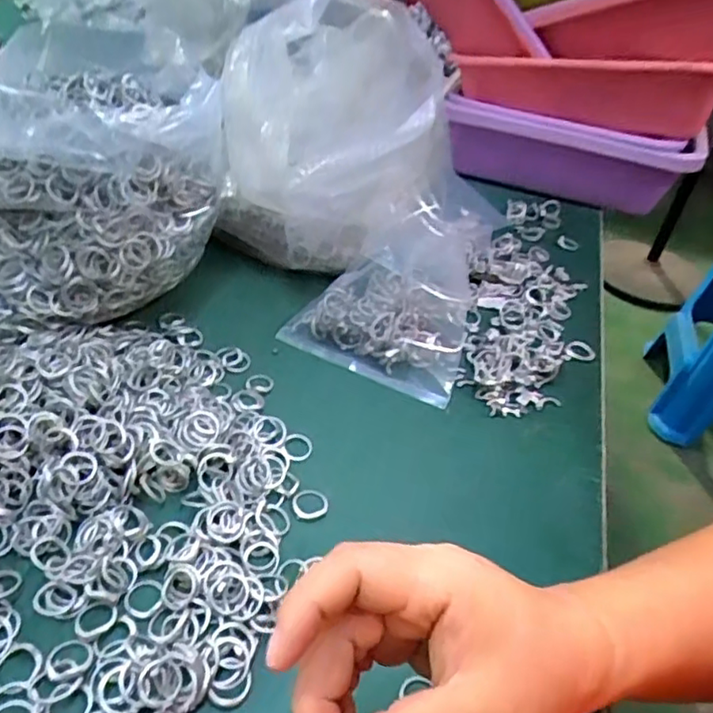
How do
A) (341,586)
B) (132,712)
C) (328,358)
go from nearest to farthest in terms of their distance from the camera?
(341,586)
(132,712)
(328,358)

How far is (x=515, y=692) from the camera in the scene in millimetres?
209

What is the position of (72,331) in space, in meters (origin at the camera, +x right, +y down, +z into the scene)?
(-0.204, -0.018, 0.443)

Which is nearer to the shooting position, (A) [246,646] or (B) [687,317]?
(A) [246,646]

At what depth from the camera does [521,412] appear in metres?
0.46

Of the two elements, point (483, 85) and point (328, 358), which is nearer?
point (328, 358)

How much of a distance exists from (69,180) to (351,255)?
236mm

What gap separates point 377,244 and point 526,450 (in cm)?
18.6

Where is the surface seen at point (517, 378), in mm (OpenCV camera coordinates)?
(120, 17, 469)

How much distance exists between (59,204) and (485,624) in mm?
364

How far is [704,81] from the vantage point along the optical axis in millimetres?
581

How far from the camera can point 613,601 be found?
253mm

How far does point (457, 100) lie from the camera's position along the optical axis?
0.69 meters

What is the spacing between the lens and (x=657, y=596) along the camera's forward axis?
0.26 metres

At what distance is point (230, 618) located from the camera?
317 millimetres

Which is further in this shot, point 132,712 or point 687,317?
point 687,317

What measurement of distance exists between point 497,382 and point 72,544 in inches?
11.89

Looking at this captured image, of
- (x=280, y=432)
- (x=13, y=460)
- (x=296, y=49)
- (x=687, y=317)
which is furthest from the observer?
(x=687, y=317)

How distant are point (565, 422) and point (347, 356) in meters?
0.17

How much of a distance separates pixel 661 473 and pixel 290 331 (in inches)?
44.44

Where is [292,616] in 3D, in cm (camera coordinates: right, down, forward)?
(-2.1, 8.5, 20.2)

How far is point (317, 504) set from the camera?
0.38m

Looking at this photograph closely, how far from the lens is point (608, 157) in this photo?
0.65 meters
